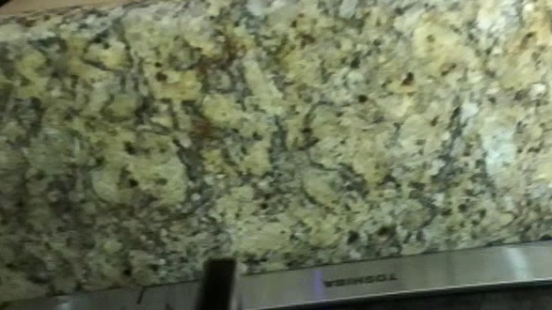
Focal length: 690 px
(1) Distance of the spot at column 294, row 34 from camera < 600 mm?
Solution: Yep
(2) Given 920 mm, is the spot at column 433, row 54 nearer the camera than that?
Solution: Yep
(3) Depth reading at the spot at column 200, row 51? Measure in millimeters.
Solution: I'd estimate 449 mm.
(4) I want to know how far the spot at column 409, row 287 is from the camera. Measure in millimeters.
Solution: The camera is 461 mm from the spot at column 409, row 287.
